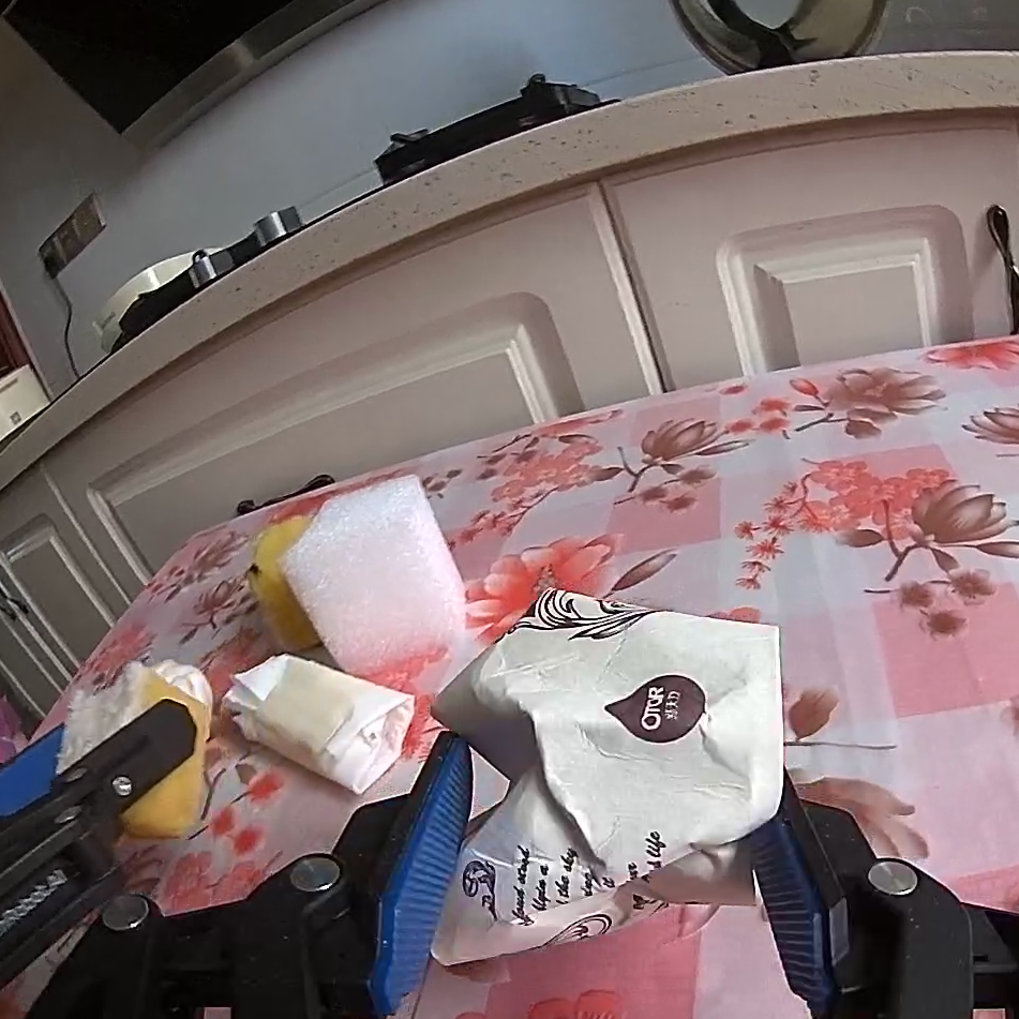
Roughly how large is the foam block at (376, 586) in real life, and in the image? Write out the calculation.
Physical size ≈ 8.1 cm
Edge pixels: (336, 495), (409, 661)
Size in the image = √((409 - 336)² + (661 - 495)²) = 181 px
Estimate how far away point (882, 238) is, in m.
0.372
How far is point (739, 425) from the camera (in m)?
0.371
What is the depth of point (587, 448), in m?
0.410
